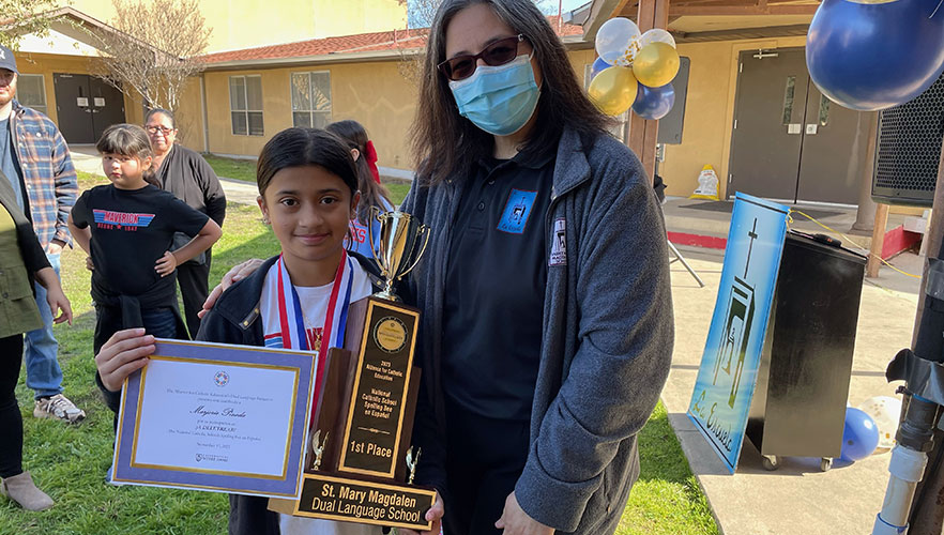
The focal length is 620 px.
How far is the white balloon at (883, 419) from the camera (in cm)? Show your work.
Opposite edges: (880, 395), (880, 450)
True size ≈ 31.0 cm
Size in pixels = 450 - 395 = 55 px
Distance from the camera = focal length * true size / size in pixels = 620 * 31.0 / 55 = 349.5 cm
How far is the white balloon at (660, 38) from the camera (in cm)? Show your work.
Opposite edges: (639, 38), (674, 39)
True size ≈ 30.0 cm
Size in pixels = sqrt((674 - 639)^2 + (39 - 38)^2) = 35 px
Distance from the camera = focal length * true size / size in pixels = 620 * 30.0 / 35 = 531.4 cm
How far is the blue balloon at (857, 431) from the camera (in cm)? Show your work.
Opposite edges: (857, 408), (851, 462)
True size ≈ 29.0 cm
Size in pixels = sqrt((857 - 851)^2 + (462 - 408)^2) = 54 px
Distance from the camera = focal length * true size / size in pixels = 620 * 29.0 / 54 = 333.0 cm
